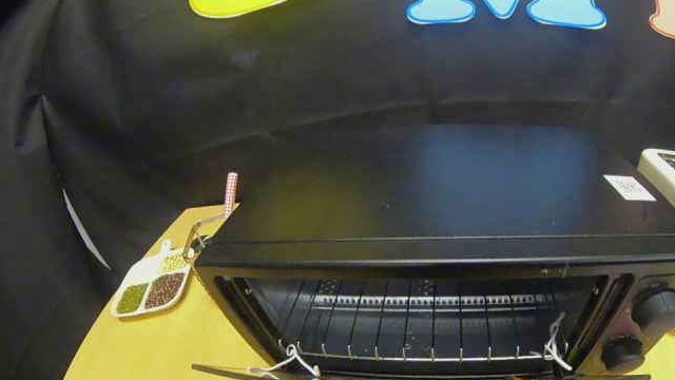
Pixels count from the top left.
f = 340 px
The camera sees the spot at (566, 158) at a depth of 22.7 centimeters.
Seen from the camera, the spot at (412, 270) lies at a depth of 15.2 centimeters.
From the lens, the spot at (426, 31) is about 49.2 centimeters away.
